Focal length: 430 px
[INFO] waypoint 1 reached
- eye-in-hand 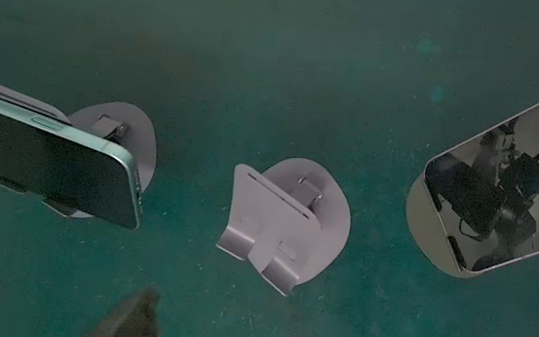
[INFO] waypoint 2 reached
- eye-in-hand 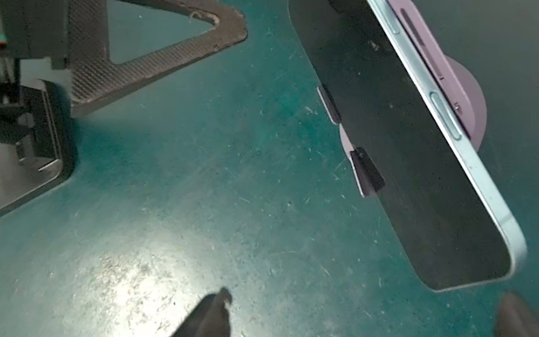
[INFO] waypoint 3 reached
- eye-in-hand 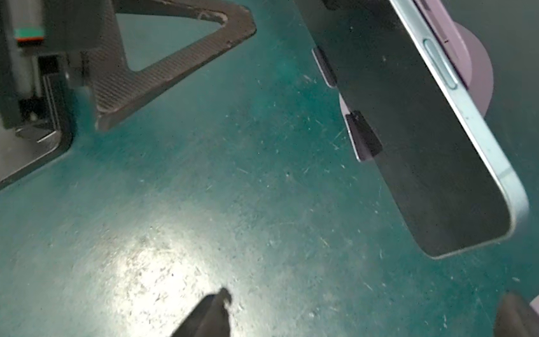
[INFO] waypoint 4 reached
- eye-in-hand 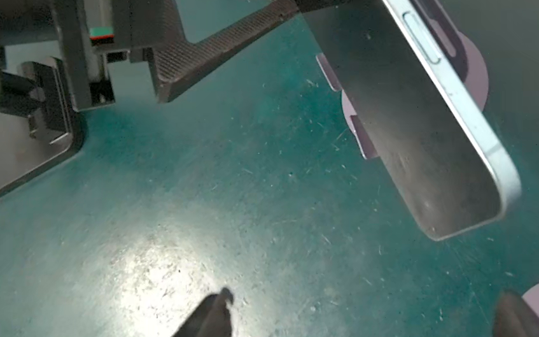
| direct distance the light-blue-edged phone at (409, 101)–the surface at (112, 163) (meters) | 0.23 |
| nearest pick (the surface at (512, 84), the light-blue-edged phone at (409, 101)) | light-blue-edged phone at (409, 101) |
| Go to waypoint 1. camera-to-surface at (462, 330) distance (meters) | 0.32 |
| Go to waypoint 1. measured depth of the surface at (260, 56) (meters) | 0.38 |
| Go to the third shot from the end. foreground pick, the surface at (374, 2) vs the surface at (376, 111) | surface at (374, 2) |
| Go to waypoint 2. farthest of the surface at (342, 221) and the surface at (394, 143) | surface at (342, 221) |
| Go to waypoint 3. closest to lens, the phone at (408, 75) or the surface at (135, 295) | phone at (408, 75) |
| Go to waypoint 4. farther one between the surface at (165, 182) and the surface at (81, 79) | surface at (165, 182) |
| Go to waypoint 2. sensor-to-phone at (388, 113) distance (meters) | 0.16 |
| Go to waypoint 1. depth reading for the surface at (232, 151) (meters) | 0.37 |
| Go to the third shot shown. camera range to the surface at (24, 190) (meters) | 0.32 |
